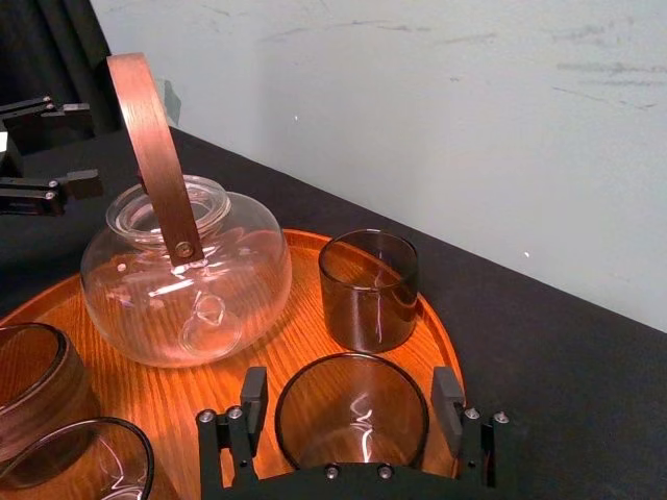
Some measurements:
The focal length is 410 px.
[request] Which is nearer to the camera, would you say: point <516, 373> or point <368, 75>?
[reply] Point <516, 373>.
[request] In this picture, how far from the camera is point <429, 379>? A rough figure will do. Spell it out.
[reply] Twenty-six centimetres.
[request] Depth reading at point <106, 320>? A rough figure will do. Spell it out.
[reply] Twenty-six centimetres.
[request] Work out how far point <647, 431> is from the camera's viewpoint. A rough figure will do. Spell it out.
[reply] Twenty-three centimetres.
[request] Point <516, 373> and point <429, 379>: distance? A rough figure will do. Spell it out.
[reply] Six centimetres.
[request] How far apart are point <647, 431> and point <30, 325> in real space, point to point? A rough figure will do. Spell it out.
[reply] Thirty-six centimetres.
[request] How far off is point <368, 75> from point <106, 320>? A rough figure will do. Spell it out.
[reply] Thirty-one centimetres.
